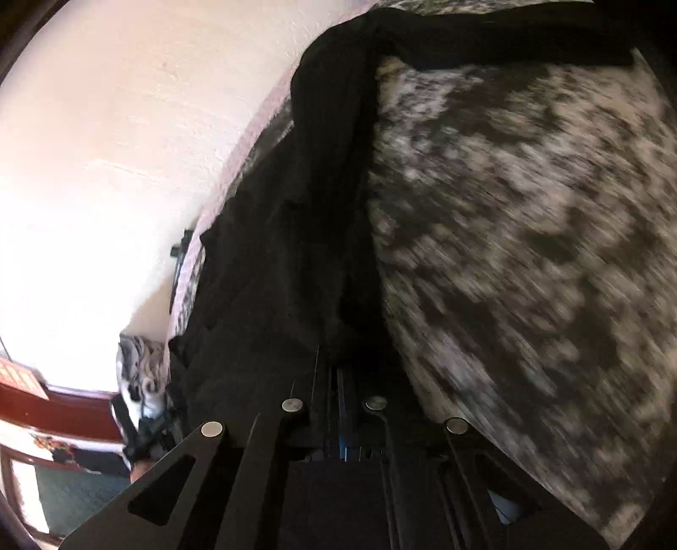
- The spot at (263, 422) is how far from the camera?
- about 6.7 cm
- Guess how far the spot at (474, 243) is from the lens.
- about 9.3 cm
- Which is farther out, the spot at (367, 209) or the spot at (466, 332)?
- the spot at (367, 209)
- How far away does the spot at (537, 164) sit from the point where this was shot?
- about 7.0 cm
- The spot at (534, 265) and the spot at (395, 329): which is further from the camera?
- the spot at (395, 329)
- need distance the spot at (474, 243) to the spot at (395, 329)
- about 5.2 cm
